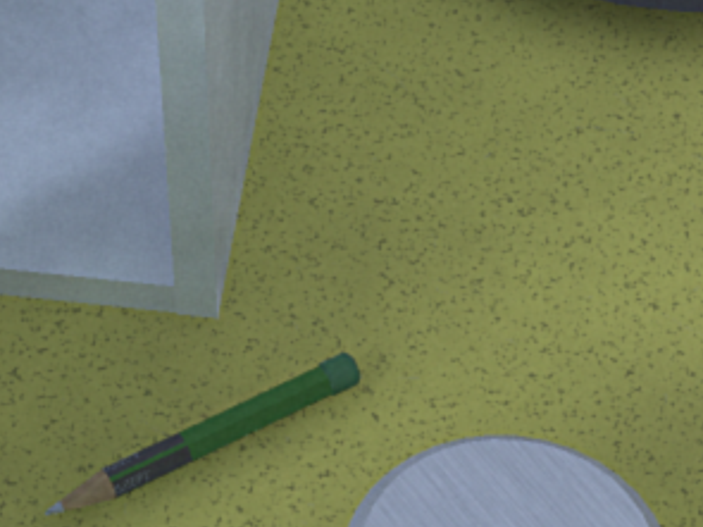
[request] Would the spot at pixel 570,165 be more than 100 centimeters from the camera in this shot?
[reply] nope
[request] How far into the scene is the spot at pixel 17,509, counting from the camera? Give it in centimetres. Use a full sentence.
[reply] From the viewpoint of this photo, the spot at pixel 17,509 is 66.5 centimeters away.
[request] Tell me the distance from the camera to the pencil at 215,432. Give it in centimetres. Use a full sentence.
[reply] By my estimate, the pencil at 215,432 is 67.1 centimeters from the camera.
